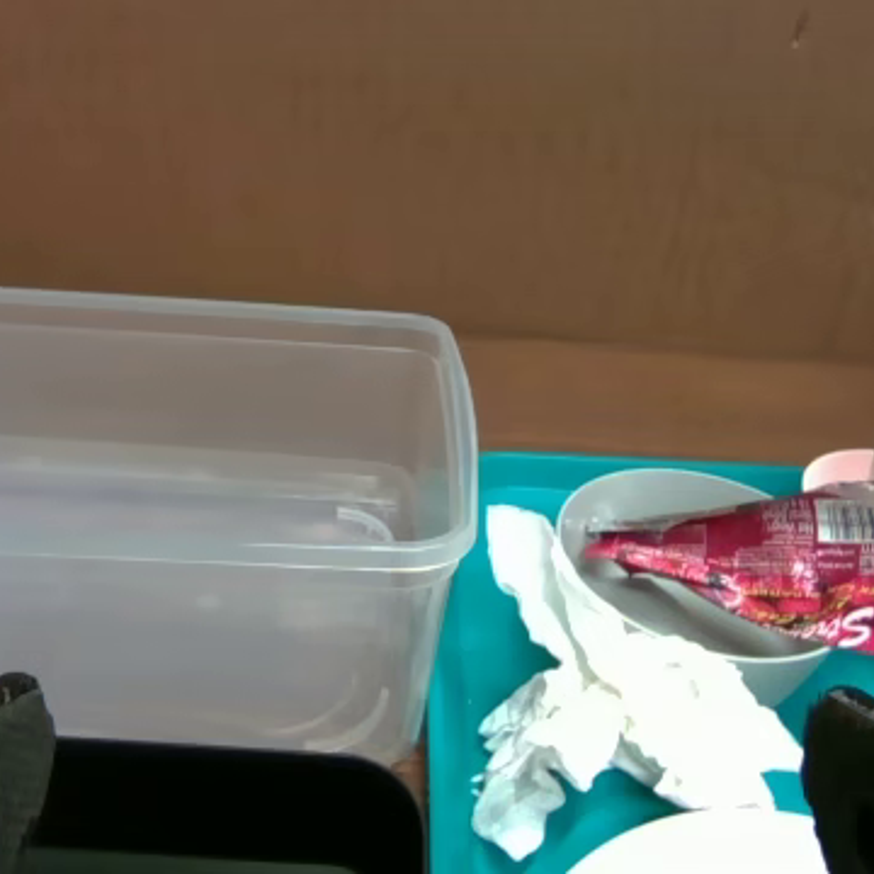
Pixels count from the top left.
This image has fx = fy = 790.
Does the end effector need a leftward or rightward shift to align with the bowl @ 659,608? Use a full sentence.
With respect to the fingers, the bowl @ 659,608 is located on the right.
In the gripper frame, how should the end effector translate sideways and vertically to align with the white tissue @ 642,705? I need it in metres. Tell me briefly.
It's 0.070 metres to the right and 0.121 metres down.
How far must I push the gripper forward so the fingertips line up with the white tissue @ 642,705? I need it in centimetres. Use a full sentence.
The along-axis distance from the fingertips to the white tissue @ 642,705 works out to 12.5 centimetres.
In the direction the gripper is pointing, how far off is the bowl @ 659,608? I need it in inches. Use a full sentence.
Counting only the direction the gripper points, the bowl @ 659,608 is ahead of the jaw tips by 7.8 inches.
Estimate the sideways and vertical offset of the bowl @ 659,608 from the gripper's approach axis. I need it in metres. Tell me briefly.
Move 0.097 metres to the right and 0.139 metres down.
